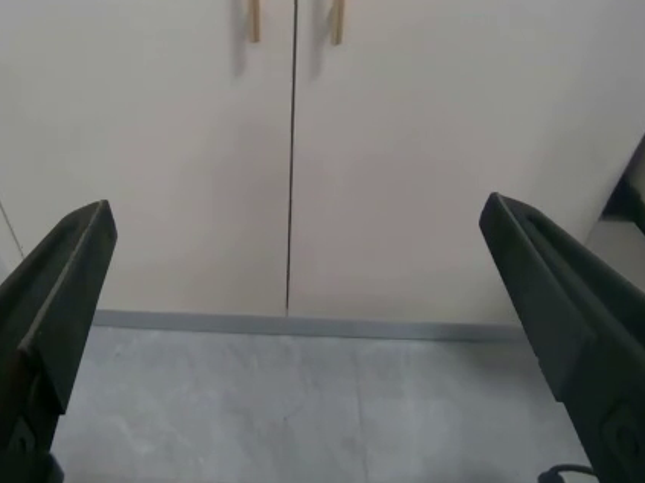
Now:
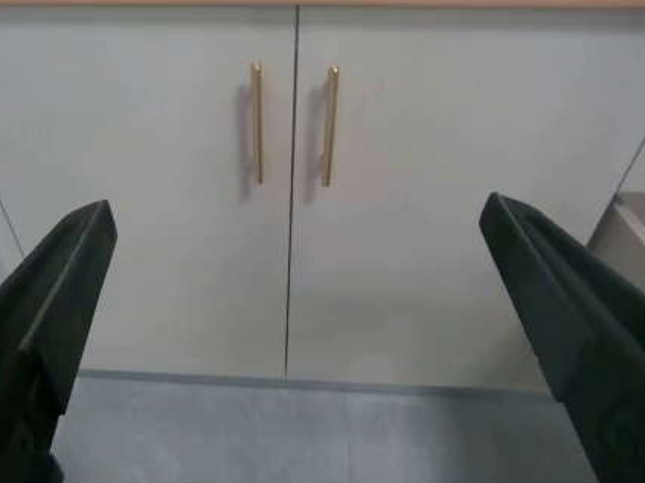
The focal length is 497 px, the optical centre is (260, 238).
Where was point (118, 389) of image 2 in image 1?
[100, 335]
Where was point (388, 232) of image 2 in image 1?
[408, 117]
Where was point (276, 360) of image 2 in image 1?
[276, 297]
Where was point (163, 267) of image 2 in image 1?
[146, 170]
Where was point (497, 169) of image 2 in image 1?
[543, 25]
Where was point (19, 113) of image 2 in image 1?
out of view
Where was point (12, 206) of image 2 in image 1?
out of view
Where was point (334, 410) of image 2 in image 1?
[342, 358]
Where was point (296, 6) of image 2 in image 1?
out of view
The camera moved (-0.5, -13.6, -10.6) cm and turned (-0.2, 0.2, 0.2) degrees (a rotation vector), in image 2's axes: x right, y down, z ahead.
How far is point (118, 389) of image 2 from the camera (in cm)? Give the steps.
Same point in image 1: (100, 335)
Lens distortion: small
Without the rotation = (100, 335) rotated by (0.2, -0.2, -0.2) degrees = (99, 334)
Parallax in y = 334 − 389 = -55 px
Pixels from centre = 334 − 238 = 96 px
Depth = (focal length × move down − pixels from centre × move ahead) / parallax = (497 × (-13.6) − 96 × (-10.6)) / (-55) = (-6759.2 − (-1017.6)) / (-55) = -5741.6 / (-55) = 104.4 cm
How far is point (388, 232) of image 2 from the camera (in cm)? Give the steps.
Same point in image 1: (408, 117)
Lens distortion: small
Without the rotation = (408, 117) rotated by (0.2, -0.2, -0.2) degrees = (406, 115)
Parallax in y = 115 − 232 = -117 px
Pixels from centre = 115 − 238 = -123 px
Depth = (focal length × move down − pixels from centre × move ahead) / parallax = (497 × (-13.6) − (-123) × (-10.6)) / (-117) = (-6759.2 − 1303.8) / (-117) = -8063 / (-117) = 68.9 cm
